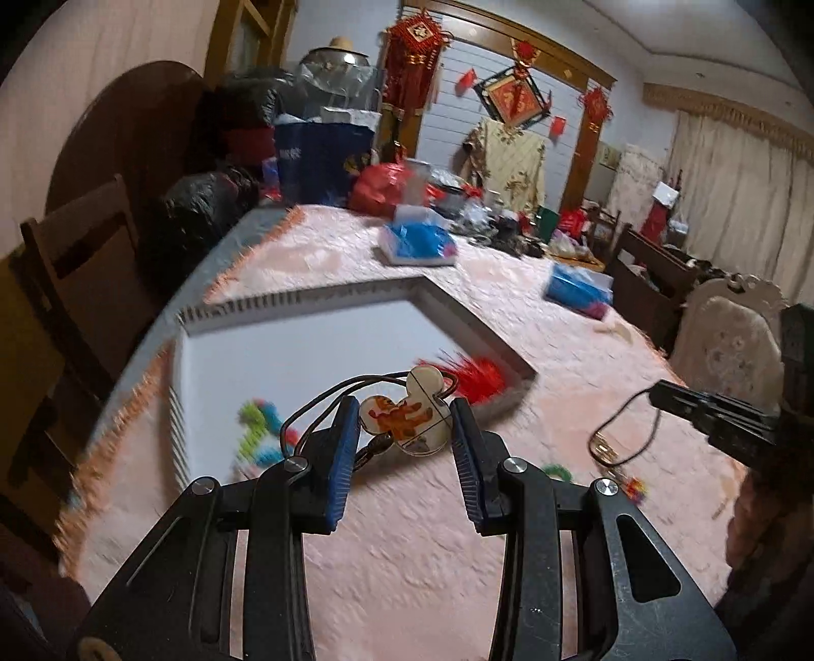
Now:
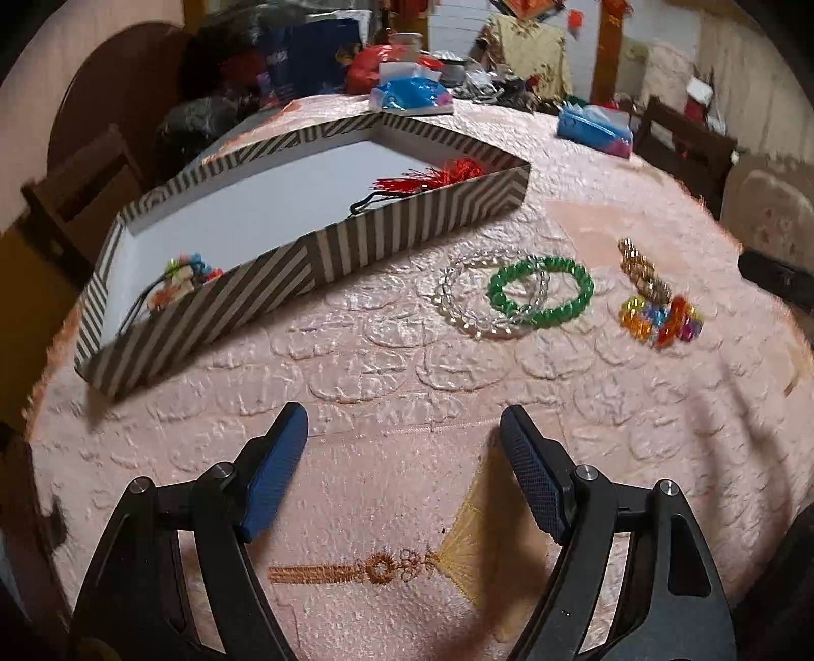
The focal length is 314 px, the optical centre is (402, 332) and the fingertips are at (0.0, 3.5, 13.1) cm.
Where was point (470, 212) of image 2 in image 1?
[487, 413]
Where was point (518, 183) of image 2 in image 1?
[525, 389]
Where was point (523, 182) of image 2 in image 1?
[529, 388]
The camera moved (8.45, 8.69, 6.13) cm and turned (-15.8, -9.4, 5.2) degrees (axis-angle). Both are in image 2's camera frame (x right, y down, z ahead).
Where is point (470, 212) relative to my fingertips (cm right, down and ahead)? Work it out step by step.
In image 1: (487, 413)
Lens distortion: too large to triangulate
Estimated depth ≈ 19.8 cm
Right of the camera ≈ 4.6 cm
Down from the camera ≈ -8.2 cm
From the fingertips = (right, down, depth) - fingertips = (4.6, -8.2, 19.8) - (0.0, 3.5, 13.1) = (4.6, -11.7, 6.7) cm
Would closing now pinch that exact spot? no
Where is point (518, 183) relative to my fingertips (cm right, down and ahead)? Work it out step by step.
In image 1: (525, 389)
Lens distortion: too large to triangulate
Estimated depth ≈ 20.5 cm
Right of the camera ≈ 8.7 cm
Down from the camera ≈ -11.2 cm
From the fingertips = (right, down, depth) - fingertips = (8.7, -11.2, 20.5) - (0.0, 3.5, 13.1) = (8.7, -14.7, 7.4) cm
Would closing now pinch that exact spot? no
